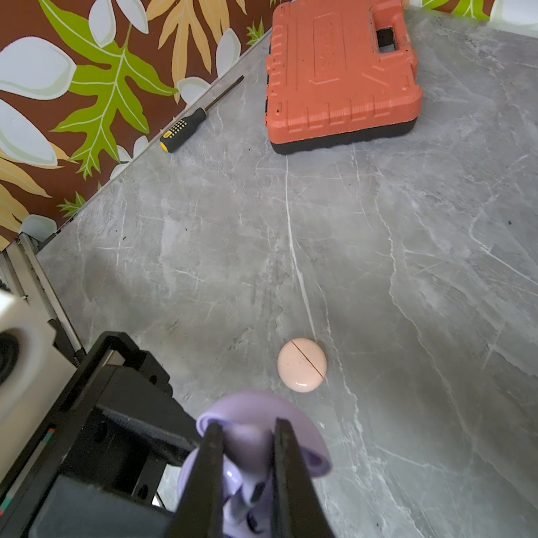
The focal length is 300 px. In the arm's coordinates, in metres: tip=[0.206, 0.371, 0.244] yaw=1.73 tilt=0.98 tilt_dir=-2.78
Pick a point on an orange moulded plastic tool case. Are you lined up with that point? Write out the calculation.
Orange moulded plastic tool case: pixel (338, 69)
Going straight down, the gripper lands at: (242, 440)
Gap right in the picture ≈ 0.082 m
Gap up in the picture ≈ 0.410 m
Picture right, in the arm's axes = (cos(yaw), sin(yaw)) = (cos(1.73), sin(1.73)) = (-0.159, 0.987)
Picture up, in the arm's axes = (-sin(yaw), cos(yaw)) = (-0.987, -0.159)
Move = gap right * picture right + gap up * picture up = 0.082 * (-0.159, 0.987) + 0.410 * (-0.987, -0.159) = (-0.418, 0.016) m
Goal = tip + move = (0.206, 0.371) + (-0.418, 0.016) = (-0.212, 0.387) m
Distance to move = sqrt((-0.418)^2 + 0.016^2) = 0.418 m
Lined up (within 0.02 m)? 0.418 >= 0.02, so no
